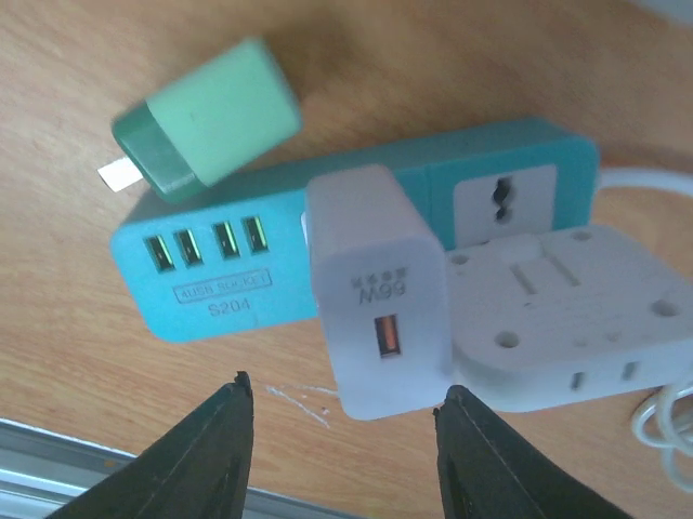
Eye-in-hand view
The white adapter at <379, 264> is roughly 2.8 centimeters across.
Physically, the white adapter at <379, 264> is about 6.7 centimeters in length.
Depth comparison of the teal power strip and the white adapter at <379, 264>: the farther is the teal power strip.
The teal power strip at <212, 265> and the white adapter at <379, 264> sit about 7.2 centimeters from each other.
